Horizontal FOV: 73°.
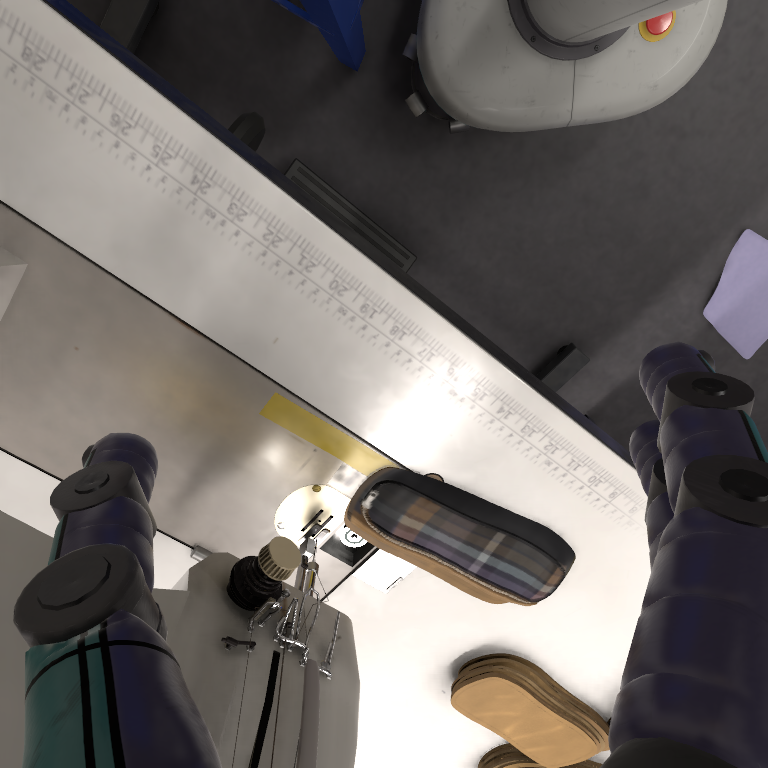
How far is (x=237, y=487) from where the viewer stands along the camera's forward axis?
412 millimetres

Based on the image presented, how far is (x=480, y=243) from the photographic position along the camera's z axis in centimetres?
107.4

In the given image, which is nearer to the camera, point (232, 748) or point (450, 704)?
point (232, 748)

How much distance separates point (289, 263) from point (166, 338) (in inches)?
4.04

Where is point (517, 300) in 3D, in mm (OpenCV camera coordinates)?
(294, -184, 1132)

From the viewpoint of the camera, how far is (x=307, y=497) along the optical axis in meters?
0.417

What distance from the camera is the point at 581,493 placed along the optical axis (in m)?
0.416

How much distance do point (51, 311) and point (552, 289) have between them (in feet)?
3.240

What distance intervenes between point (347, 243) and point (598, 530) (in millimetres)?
315

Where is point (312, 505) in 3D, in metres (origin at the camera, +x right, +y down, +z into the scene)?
(-0.058, 0.099, 0.421)

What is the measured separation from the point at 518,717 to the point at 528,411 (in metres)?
0.344

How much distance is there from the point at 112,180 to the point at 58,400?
16.8 cm

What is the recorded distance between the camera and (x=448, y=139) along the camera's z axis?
982 mm

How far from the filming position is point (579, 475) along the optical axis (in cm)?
40.7

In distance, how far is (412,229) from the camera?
1.060 m

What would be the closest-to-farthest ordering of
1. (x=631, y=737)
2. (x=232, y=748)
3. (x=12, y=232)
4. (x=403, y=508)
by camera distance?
(x=631, y=737)
(x=232, y=748)
(x=12, y=232)
(x=403, y=508)

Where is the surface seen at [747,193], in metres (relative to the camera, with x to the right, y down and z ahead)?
(0.727, -0.381, 1.029)

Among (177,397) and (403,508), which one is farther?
(403,508)

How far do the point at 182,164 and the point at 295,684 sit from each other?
0.958 ft

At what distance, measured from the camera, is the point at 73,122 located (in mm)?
291

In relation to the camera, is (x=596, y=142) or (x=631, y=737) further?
(x=596, y=142)

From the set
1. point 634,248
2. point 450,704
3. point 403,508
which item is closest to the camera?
point 403,508

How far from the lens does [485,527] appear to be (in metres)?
0.413
